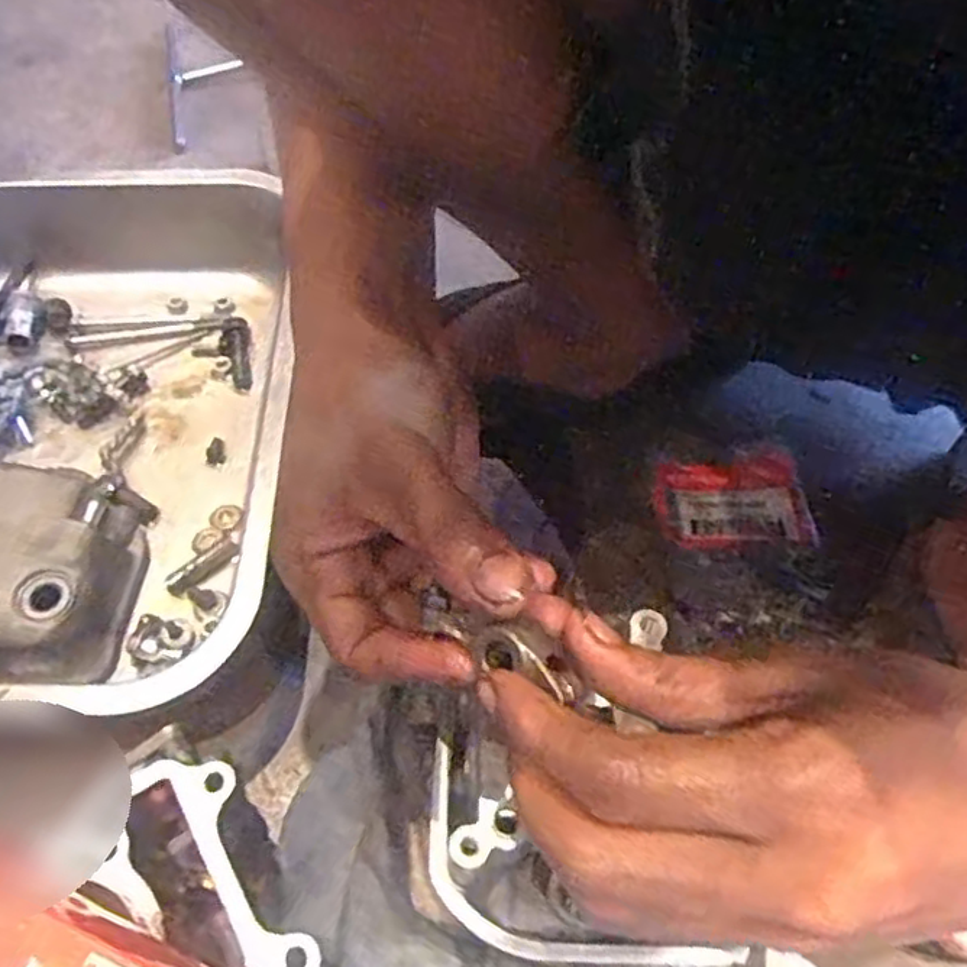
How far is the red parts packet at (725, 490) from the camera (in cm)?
43.9
